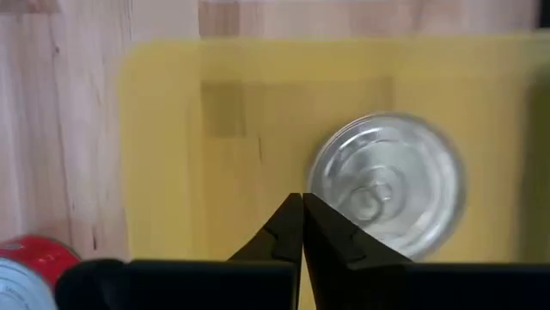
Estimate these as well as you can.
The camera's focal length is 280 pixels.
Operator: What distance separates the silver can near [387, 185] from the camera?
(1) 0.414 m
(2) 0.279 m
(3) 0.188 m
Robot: 3
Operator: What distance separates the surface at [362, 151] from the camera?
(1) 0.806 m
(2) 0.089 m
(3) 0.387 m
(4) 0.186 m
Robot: 4
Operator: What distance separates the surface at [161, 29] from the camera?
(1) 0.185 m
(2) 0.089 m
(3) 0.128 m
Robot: 1
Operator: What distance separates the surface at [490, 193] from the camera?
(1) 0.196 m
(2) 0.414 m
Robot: 1
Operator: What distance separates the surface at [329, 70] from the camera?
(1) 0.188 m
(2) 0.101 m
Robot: 1
